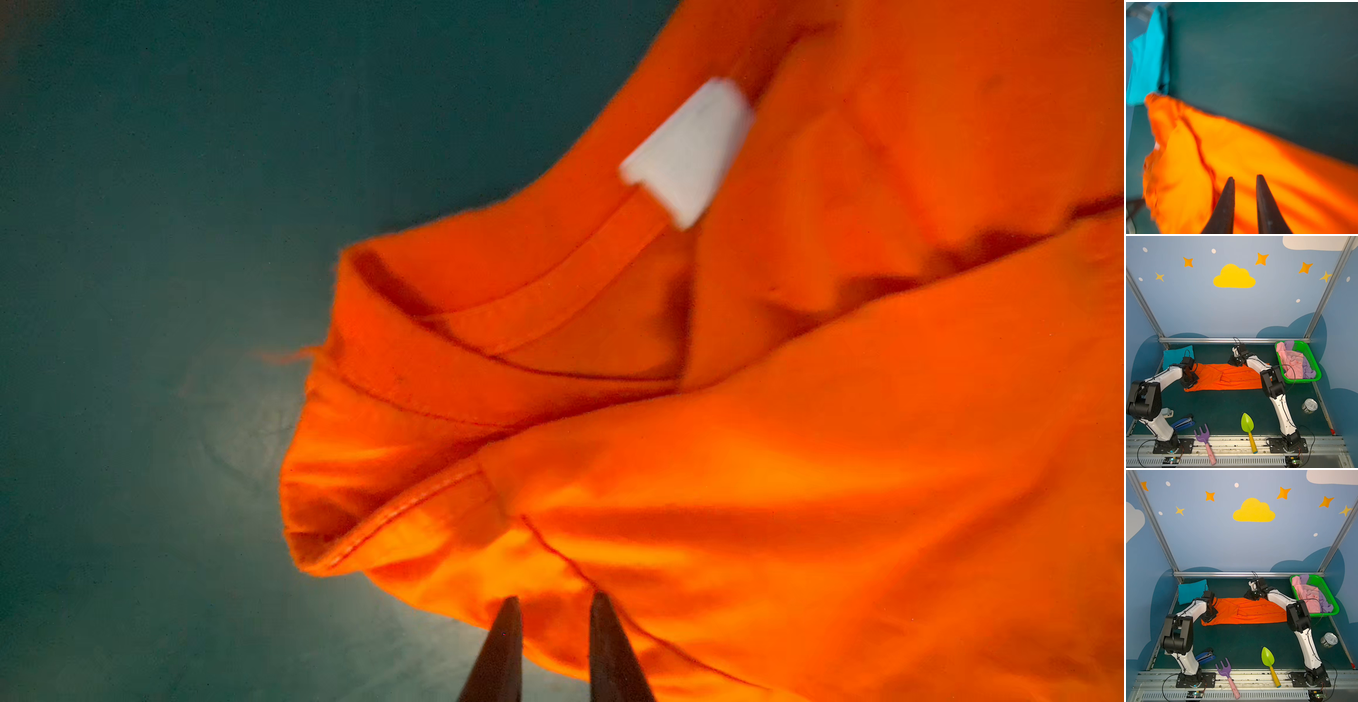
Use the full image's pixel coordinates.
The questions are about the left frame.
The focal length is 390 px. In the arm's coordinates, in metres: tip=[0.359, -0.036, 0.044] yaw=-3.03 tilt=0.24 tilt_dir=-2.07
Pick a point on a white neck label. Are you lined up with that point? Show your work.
White neck label: at (687, 153)
Going straight down, the gripper lands at: (546, 531)
Offset right in the image ≈ 0.033 m
Offset up in the image ≈ 0.093 m
Image right, in the arm's axes = (cos(yaw), sin(yaw)) = (cos(-3.03), sin(-3.03)) = (-0.994, -0.111)
Image up, in the arm's axes = (-sin(yaw), cos(yaw)) = (0.111, -0.994)
Move = offset right × image right + offset up × image up = 0.033 × (-0.994, -0.111) + 0.093 × (0.111, -0.994) = (-0.022, -0.096) m
New position = tip + move = (0.359, -0.036) + (-0.022, -0.096) = (0.337, -0.132) m
Distance to move = √((-0.022)² + (-0.096)²) = 0.098 m
Lined up (within 0.02 m)? 0.098 ≥ 0.02, so no
